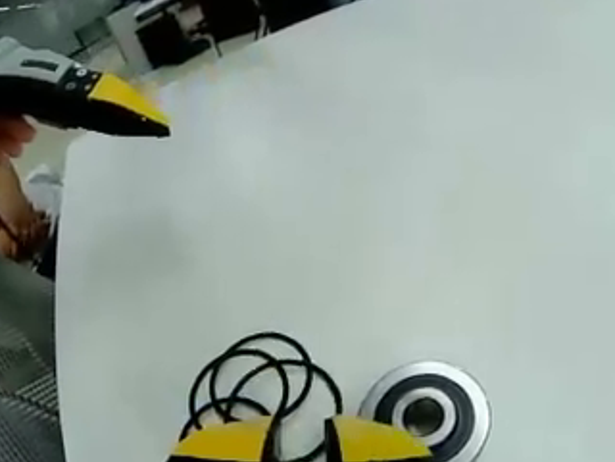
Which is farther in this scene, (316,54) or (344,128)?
(316,54)

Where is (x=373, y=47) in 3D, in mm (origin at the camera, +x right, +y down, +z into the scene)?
(69, -187, 384)

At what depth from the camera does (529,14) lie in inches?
14.49

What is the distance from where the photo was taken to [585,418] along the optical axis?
0.11 m

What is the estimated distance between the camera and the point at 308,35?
0.47 m

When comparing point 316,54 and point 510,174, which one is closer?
point 510,174

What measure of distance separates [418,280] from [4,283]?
0.837ft

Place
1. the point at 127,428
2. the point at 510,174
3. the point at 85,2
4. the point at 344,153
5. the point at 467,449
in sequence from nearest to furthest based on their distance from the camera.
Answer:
the point at 467,449 → the point at 127,428 → the point at 510,174 → the point at 344,153 → the point at 85,2

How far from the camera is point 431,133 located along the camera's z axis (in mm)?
247

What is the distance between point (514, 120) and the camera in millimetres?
234

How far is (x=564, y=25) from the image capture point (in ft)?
1.07

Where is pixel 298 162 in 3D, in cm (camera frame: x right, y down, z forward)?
(-0.5, -4.4, 26.3)

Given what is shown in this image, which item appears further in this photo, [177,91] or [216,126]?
[177,91]

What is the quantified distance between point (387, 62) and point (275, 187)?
183mm

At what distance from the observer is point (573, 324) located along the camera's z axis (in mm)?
133

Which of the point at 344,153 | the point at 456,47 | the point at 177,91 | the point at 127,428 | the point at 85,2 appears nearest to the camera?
the point at 127,428

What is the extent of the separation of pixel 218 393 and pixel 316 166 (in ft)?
0.50

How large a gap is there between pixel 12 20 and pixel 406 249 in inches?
237.50

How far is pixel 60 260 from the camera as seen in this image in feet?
0.88

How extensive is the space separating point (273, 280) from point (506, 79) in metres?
0.23

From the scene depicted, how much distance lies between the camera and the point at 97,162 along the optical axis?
37.7 centimetres

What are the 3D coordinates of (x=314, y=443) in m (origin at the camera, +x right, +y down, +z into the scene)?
(0.003, 0.076, 0.133)

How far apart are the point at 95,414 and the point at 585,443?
0.676 ft
